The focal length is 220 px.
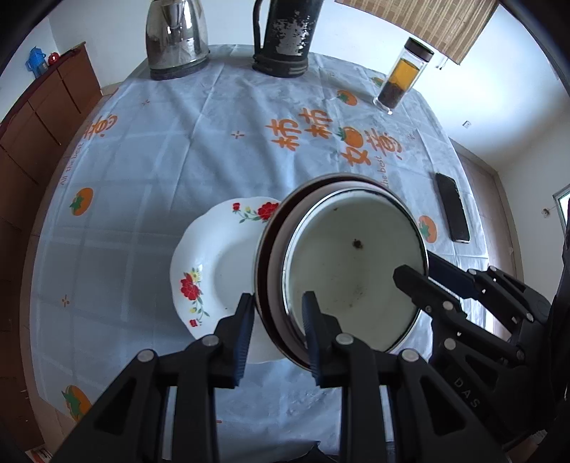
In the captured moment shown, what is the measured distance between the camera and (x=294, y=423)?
20.9 cm

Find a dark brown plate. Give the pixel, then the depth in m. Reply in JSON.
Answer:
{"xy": [264, 256], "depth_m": 0.109}

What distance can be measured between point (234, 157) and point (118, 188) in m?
0.194

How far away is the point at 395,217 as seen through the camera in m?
0.135

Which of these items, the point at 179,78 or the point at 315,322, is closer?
the point at 315,322

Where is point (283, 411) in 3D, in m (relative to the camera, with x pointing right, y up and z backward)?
(0.006, -0.210, -0.213)

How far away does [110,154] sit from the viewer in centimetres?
28.1

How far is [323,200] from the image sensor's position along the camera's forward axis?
0.116 m

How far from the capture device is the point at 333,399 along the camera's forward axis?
22.5 cm

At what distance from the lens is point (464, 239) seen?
33.7cm

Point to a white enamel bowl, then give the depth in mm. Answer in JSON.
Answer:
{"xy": [353, 267], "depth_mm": 161}

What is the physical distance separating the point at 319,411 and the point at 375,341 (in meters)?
0.170

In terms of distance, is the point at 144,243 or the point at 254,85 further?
the point at 254,85

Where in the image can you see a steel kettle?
[176,36]

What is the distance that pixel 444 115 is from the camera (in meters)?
1.410

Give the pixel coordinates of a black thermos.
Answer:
(289,36)

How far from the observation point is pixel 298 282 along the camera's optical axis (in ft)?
0.493

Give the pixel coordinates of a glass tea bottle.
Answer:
[403, 78]

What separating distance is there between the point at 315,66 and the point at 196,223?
1.819 feet

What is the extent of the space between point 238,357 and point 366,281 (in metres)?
0.120

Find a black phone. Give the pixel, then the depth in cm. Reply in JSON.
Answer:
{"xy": [452, 207], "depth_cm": 35.5}

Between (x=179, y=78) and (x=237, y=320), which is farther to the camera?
(x=179, y=78)

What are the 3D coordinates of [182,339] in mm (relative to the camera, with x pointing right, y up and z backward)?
(-115, -114, -224)
